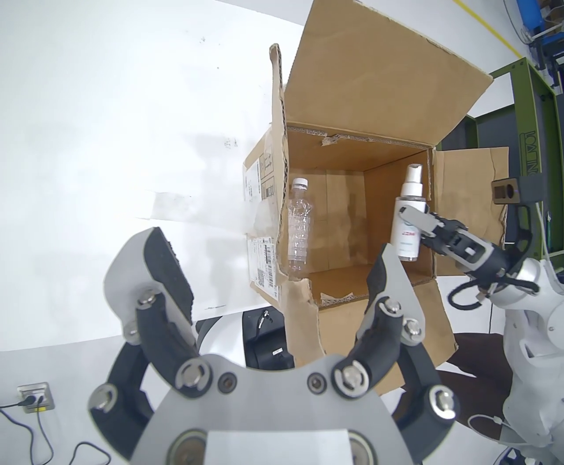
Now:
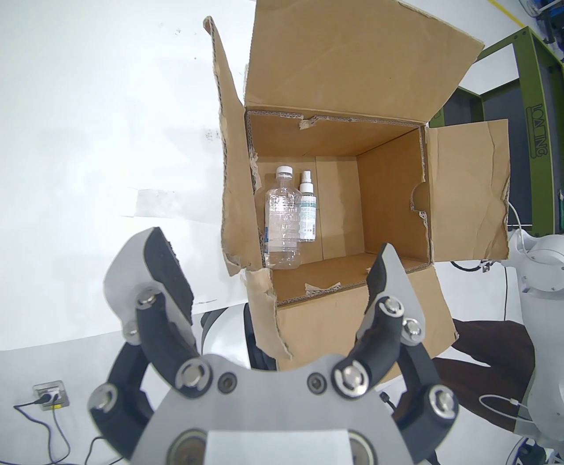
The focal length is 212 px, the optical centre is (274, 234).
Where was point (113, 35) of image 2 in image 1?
[138, 37]
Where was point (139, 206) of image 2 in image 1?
[155, 209]
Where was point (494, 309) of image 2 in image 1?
[481, 322]
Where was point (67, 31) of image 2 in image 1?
[92, 28]
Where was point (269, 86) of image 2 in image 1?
[301, 105]
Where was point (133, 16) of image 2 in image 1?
[160, 21]
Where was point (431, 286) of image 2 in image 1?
[434, 299]
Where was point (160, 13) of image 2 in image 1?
[186, 20]
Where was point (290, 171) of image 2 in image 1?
[305, 183]
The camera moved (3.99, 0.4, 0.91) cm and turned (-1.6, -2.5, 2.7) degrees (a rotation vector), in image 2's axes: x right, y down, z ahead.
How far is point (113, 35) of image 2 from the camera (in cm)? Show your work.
Same point in image 1: (138, 37)
Lens distortion: too large to triangulate
Estimated depth ~ 31.0 cm
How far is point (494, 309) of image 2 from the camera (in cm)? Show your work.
Same point in image 1: (481, 322)
Lens distortion: too large to triangulate
Estimated depth ~ 176.5 cm
